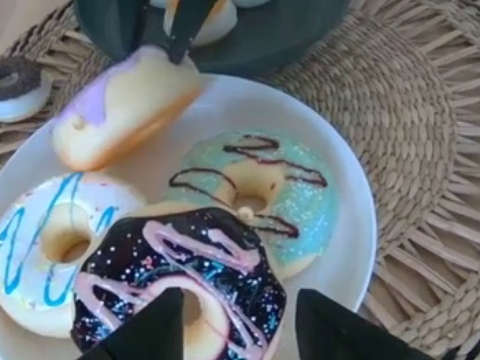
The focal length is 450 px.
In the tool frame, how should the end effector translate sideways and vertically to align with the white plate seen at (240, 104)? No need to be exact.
Shift 1 cm to the right and 4 cm up.
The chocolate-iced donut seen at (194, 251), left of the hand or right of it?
Left for the chocolate-iced donut seen at (194, 251).
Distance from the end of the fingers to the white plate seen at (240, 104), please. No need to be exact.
Roughly 18 cm.
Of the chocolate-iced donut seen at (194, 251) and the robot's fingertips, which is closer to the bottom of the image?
The robot's fingertips are nearer the bottom of the image than the chocolate-iced donut seen at (194, 251).
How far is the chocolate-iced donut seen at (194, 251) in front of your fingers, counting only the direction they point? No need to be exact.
5 cm or so.
